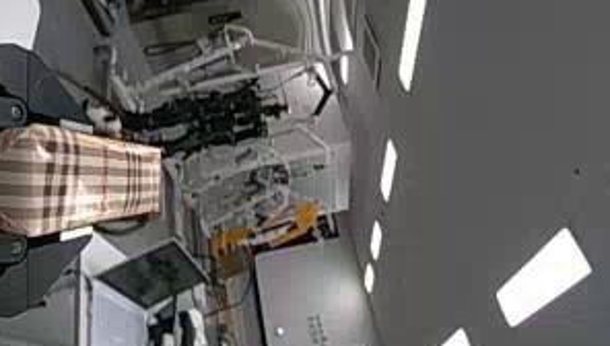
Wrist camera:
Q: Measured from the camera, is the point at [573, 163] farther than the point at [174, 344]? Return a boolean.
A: true
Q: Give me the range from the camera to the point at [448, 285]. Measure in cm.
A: around 479 centimeters
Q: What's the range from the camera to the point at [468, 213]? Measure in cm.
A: around 389 centimeters
